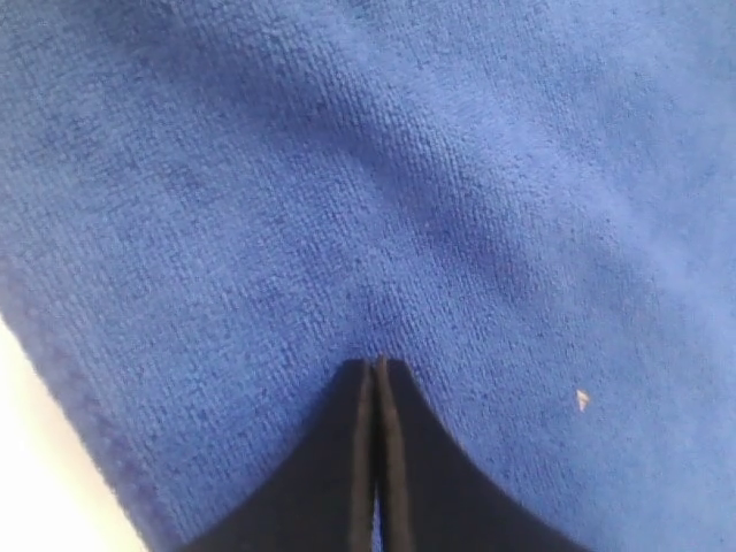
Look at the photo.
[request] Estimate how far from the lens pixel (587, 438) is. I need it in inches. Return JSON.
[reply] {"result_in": 5.3}
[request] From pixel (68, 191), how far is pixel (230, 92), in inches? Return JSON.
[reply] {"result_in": 1.3}
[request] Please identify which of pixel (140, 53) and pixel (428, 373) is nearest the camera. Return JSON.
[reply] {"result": "pixel (140, 53)"}
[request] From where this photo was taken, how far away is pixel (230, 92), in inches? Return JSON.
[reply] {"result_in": 4.0}
